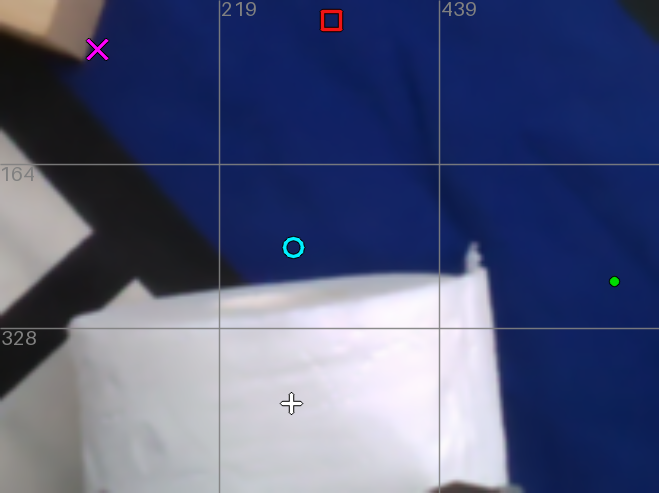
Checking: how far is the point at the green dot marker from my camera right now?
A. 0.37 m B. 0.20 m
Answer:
A
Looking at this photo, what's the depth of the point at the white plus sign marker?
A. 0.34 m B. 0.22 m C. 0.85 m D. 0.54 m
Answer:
B
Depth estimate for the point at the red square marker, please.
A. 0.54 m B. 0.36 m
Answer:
B
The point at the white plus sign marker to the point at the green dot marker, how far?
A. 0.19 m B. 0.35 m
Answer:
A
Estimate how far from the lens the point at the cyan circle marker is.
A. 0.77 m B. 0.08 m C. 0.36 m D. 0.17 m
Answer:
C
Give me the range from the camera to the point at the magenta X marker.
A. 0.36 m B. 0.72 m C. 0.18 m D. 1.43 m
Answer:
A
